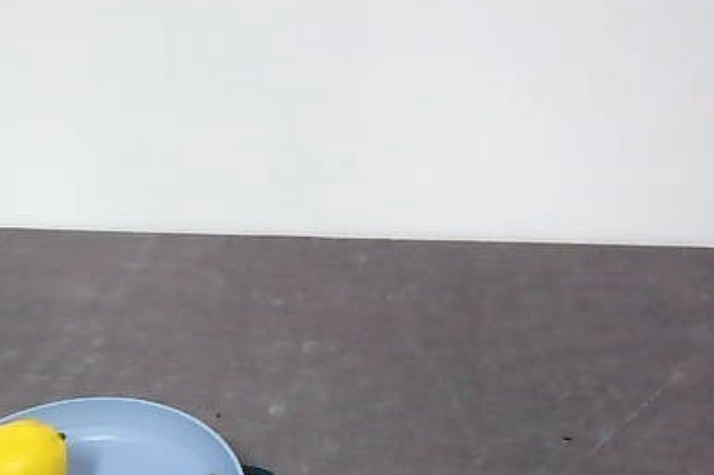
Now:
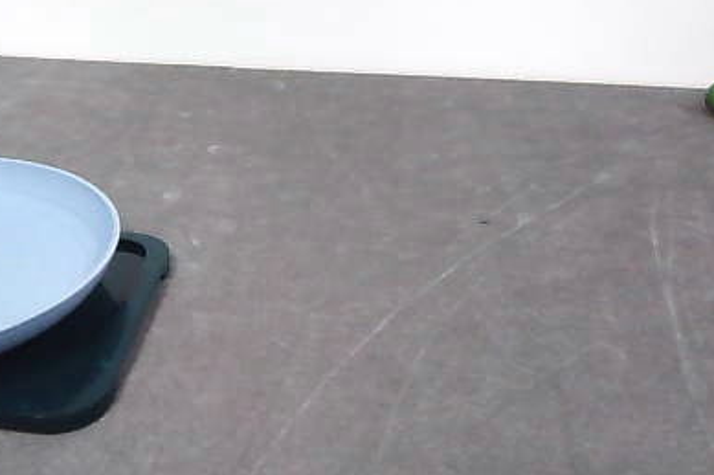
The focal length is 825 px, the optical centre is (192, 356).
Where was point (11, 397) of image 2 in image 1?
out of view
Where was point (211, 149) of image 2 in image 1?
[307, 347]
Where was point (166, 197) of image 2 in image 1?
[272, 412]
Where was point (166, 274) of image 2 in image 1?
out of view
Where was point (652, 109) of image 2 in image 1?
out of view
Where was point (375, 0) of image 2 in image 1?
[448, 179]
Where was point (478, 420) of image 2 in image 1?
out of view
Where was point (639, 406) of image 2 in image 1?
out of view
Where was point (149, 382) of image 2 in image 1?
out of view
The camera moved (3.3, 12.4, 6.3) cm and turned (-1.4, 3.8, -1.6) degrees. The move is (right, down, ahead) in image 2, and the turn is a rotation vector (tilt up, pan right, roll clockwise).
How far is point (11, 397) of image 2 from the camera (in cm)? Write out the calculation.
In image 1: out of view, so can't triangulate
Depth ≈ 34.0 cm
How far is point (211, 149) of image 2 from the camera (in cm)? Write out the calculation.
In image 1: (307, 347)
Lens distortion: small
Without the rotation = (307, 347) rotated by (1.4, -3.8, 1.6) degrees = (252, 329)
Parallax in y = 329 - 149 = 180 px
Pixels from centre = 329 - 356 = -27 px
Depth = (focal length × move down - pixels from centre × move ahead) / parallax = (825 × 12.4 - (-27) × 6.3) / 180 = (10230 - (-170.1)) / 180 = 10400.1 / 180 = 57.8 cm
